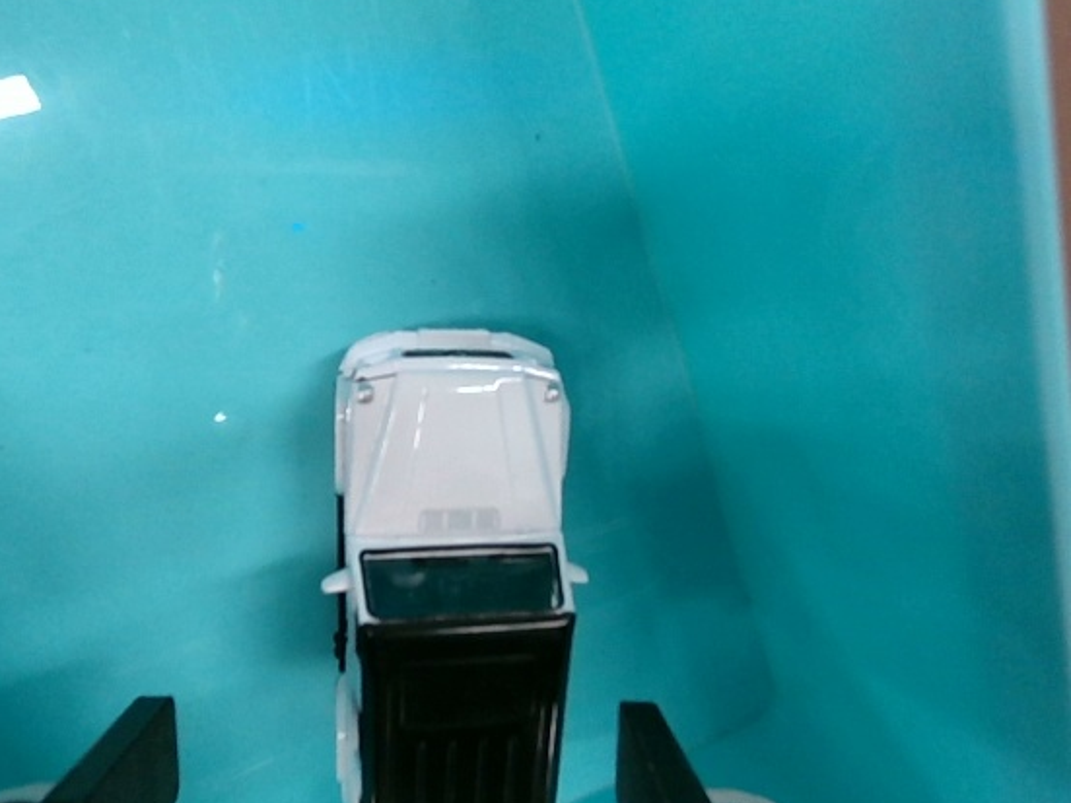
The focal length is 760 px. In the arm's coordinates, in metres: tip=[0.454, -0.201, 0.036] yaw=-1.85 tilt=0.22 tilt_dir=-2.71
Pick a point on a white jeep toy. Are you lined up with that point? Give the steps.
White jeep toy: at (451, 558)
Where the gripper would land: (403, 718)
Error right in the picture ≈ 0.011 m
Error up in the picture ≈ 0.037 m
Picture right, in the arm's axes = (cos(yaw), sin(yaw)) = (cos(-1.85), sin(-1.85)) = (-0.276, -0.961)
Picture up, in the arm's axes = (-sin(yaw), cos(yaw)) = (0.961, -0.276)
Move = error right * picture right + error up * picture up = 0.011 * (-0.276, -0.961) + 0.037 * (0.961, -0.276) = (0.033, -0.021) m
New position = tip + move = (0.454, -0.201) + (0.033, -0.021) = (0.487, -0.222) m
Distance to move = sqrt(0.033^2 + (-0.021)^2) = 0.039 m
Lined up (within 0.02 m)? 0.039 >= 0.02, so no
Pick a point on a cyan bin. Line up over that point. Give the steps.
Cyan bin: at (838, 288)
Where the gripper would land: (403, 718)
Error right in the picture ≈ 0.072 m
Error up in the picture ≈ 0.093 m
Picture right, in the arm's axes = (cos(yaw), sin(yaw)) = (cos(-1.85), sin(-1.85)) = (-0.276, -0.961)
Picture up, in the arm's axes = (-sin(yaw), cos(yaw)) = (0.961, -0.276)
Move = error right * picture right + error up * picture up = 0.072 * (-0.276, -0.961) + 0.093 * (0.961, -0.276) = (0.070, -0.095) m
New position = tip + move = (0.454, -0.201) + (0.070, -0.095) = (0.524, -0.296) m
Distance to move = sqrt(0.070^2 + (-0.095)^2) = 0.118 m
Lined up already (within 0.02 m)? 0.118 >= 0.02, so no
